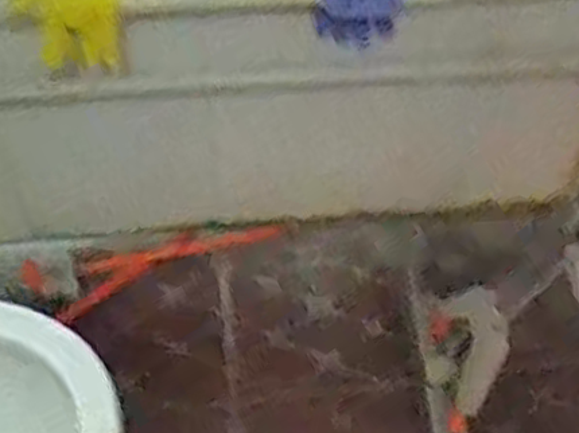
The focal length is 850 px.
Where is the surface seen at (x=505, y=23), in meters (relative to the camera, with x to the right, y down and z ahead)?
(0.334, -0.298, 1.311)

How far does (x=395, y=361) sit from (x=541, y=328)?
0.795 feet

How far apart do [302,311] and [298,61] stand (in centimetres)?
43.2

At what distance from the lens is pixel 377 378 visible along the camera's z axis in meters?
1.254

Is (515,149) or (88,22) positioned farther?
(515,149)

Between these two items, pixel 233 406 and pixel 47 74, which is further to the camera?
pixel 233 406

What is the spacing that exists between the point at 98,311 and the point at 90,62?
0.422m

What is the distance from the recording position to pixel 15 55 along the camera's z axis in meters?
1.108

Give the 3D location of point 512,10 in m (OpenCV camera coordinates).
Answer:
(0.339, -0.315, 1.294)

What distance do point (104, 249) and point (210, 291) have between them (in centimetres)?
18.8

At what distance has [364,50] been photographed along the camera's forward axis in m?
1.193

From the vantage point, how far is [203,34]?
1156 mm

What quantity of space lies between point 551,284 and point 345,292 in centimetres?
33.6

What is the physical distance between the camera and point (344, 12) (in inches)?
43.94

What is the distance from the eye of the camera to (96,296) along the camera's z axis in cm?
136.8

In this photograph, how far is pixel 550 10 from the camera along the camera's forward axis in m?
1.246

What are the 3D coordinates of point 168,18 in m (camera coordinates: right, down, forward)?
(-0.157, -0.260, 1.131)

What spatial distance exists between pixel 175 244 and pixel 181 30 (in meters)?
0.412

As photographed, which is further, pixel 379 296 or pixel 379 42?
pixel 379 296

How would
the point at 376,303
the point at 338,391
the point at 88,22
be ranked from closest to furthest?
the point at 88,22 → the point at 338,391 → the point at 376,303

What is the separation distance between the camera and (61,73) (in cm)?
113.9

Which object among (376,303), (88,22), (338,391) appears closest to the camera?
(88,22)

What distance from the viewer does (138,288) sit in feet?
4.573
